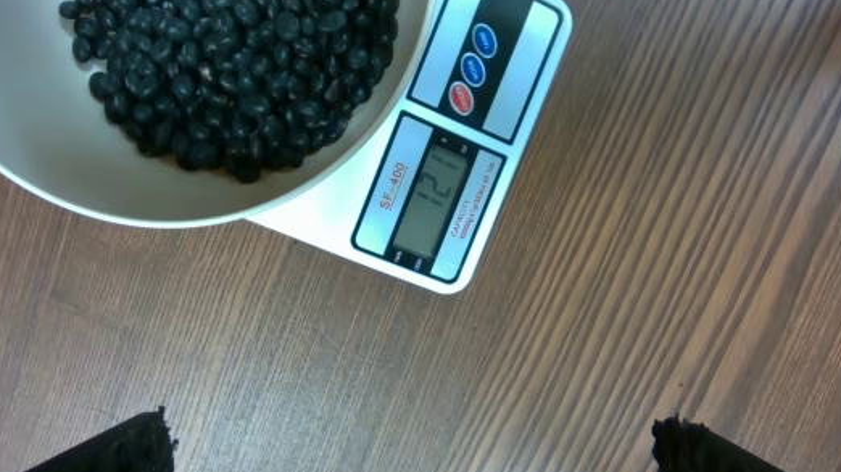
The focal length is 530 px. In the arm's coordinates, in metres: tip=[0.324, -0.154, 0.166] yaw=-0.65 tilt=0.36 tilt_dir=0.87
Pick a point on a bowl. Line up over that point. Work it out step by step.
Bowl: at (0, 79)
Spot straight below the gripper: (418, 293)
Gap right in the image: about -0.146 m
Gap up in the image: about 0.088 m
Image right, in the arm's axes = (cos(yaw), sin(yaw)) = (cos(-0.65), sin(-0.65)) = (0.796, -0.605)
Image up, in the arm's axes = (-sin(yaw), cos(yaw)) = (0.605, 0.796)
Move = gap right * image right + gap up * image up = -0.146 * (0.796, -0.605) + 0.088 * (0.605, 0.796) = (-0.063, 0.158) m
Goal = tip + move = (0.324, -0.154) + (-0.063, 0.158) = (0.261, 0.004) m
Distance to move = sqrt((-0.063)^2 + 0.158^2) = 0.170 m
Lined up to begin with (within 0.02 m)? 0.170 >= 0.02, so no
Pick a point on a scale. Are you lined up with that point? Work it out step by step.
Scale: at (401, 211)
Spot straight below the gripper: (418, 293)
Gap right in the image: about -0.008 m
Gap up in the image: about 0.042 m
Image right, in the arm's axes = (cos(yaw), sin(yaw)) = (cos(-0.65), sin(-0.65)) = (0.796, -0.605)
Image up, in the arm's axes = (-sin(yaw), cos(yaw)) = (0.605, 0.796)
Move = gap right * image right + gap up * image up = -0.008 * (0.796, -0.605) + 0.042 * (0.605, 0.796) = (0.019, 0.038) m
Goal = tip + move = (0.324, -0.154) + (0.019, 0.038) = (0.343, -0.116) m
Distance to move = sqrt(0.019^2 + 0.038^2) = 0.042 m
Lined up (within 0.02 m)? 0.042 >= 0.02, so no
